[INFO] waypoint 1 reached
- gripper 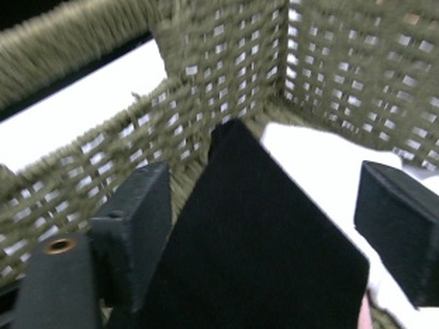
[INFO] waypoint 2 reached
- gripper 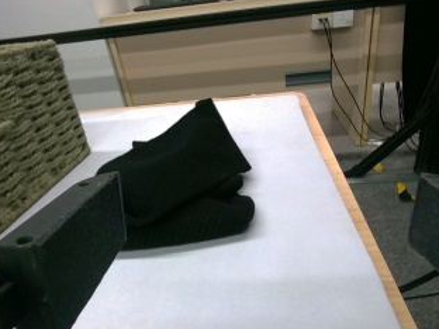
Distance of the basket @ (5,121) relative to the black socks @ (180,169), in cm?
about 14.8cm

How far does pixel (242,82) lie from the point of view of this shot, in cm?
about 150.0cm

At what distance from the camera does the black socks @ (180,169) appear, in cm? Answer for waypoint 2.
about 23.0cm

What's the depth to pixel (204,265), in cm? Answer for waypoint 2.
about 18.3cm

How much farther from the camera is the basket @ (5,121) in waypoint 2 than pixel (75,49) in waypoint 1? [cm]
13.4cm

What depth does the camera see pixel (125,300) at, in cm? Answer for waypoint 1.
about 7.2cm

